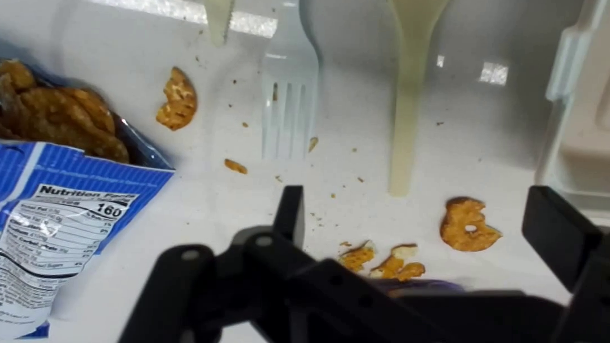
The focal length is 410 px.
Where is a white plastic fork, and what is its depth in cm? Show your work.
Location: (291, 66)
Edge pixels: (263, 58), (317, 58)
Span in the image = 317 - 263 = 54 px
Actual span ~ 2.6 cm
Depth = focal length * actual span / span in the image = 410 * 2.6 / 54 = 19.7 cm
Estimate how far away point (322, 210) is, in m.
0.242
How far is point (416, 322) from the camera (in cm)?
7.6
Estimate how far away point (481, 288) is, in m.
0.269
